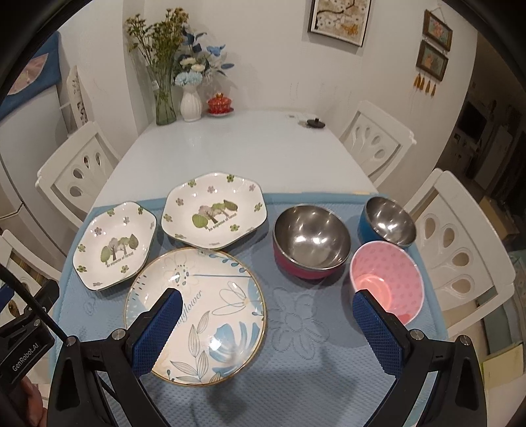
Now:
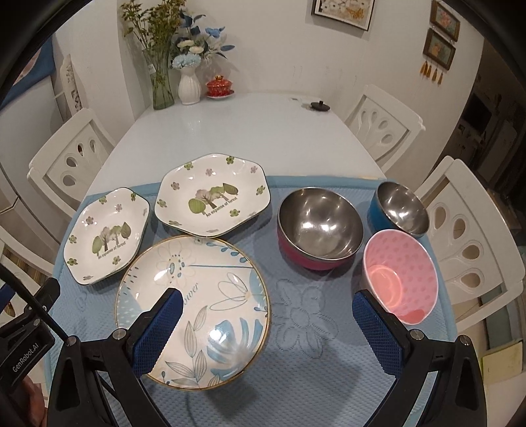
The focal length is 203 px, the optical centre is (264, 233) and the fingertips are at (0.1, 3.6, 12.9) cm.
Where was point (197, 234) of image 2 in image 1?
[200, 246]
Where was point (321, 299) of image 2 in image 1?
[313, 305]
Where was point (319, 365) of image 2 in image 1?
[311, 365]
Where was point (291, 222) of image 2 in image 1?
[285, 236]
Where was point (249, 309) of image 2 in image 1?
[247, 313]
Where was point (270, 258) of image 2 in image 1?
[267, 268]
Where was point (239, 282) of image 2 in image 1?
[238, 290]
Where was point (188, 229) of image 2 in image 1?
[192, 242]
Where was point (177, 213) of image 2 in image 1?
[182, 227]
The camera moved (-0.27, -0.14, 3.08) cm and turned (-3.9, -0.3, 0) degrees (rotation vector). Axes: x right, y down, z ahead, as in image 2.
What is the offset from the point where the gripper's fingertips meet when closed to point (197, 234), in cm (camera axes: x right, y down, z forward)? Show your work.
In image 1: (200, 246)
Lens distortion: small
With the camera's turn undone = (200, 246) rotated by (3.9, 0.3, 0) degrees = (201, 232)
Parallax in x = 201 - 197 = 4 px, too small to triangulate
Depth by eye: about 25.8 cm
Right of the camera: about -8.9 cm
Down from the camera: about 0.2 cm
From the fingertips = (right, down, depth) - fingertips = (-8.9, 0.2, 25.8) - (0.1, 3.6, 12.9) = (-9.0, -3.4, 12.9) cm
Between the fingers? no
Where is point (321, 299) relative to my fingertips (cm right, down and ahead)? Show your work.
In image 1: (313, 305)
Lens distortion: small
With the camera's turn undone = (313, 305) rotated by (3.9, 0.3, 0) degrees = (313, 290)
Parallax in y = 290 - 299 = -9 px, too small to triangulate
Depth by eye: about 25.4 cm
Right of the camera: about 7.6 cm
Down from the camera: about 8.8 cm
From the fingertips = (right, down, depth) - fingertips = (7.6, 8.8, 25.4) - (0.1, 3.6, 12.9) = (7.5, 5.2, 12.5) cm
Between the fingers? no
